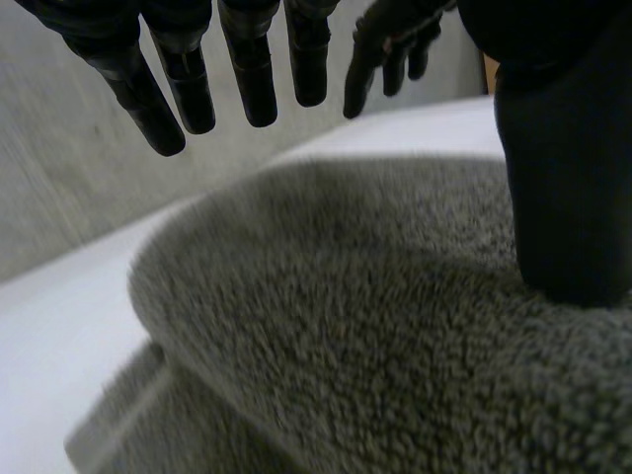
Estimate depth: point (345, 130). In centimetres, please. 83.3 cm
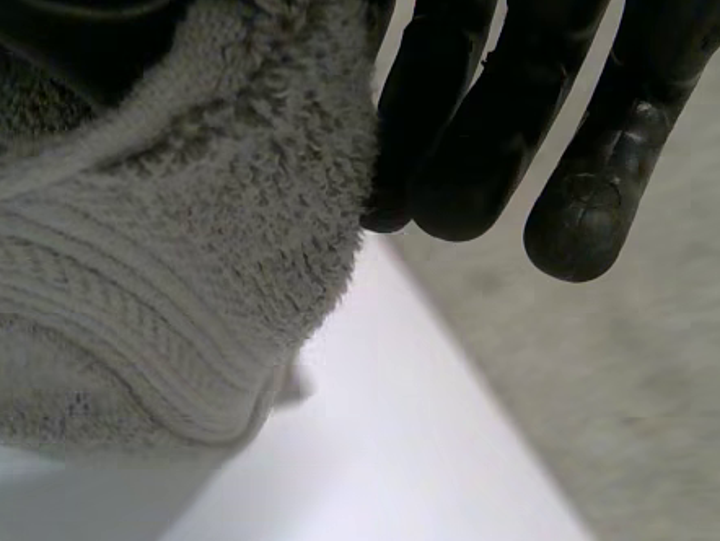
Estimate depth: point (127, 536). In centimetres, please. 34.8 cm
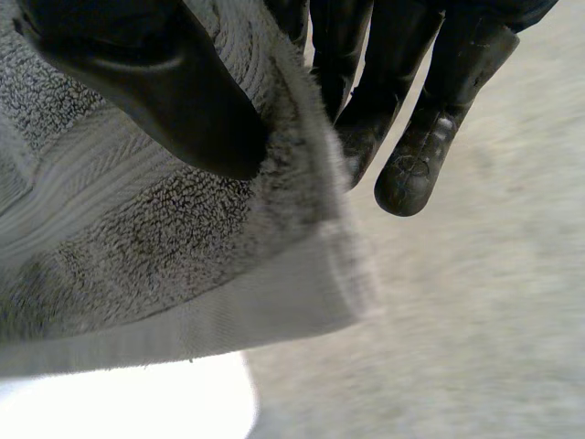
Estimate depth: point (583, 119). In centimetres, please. 60.2 cm
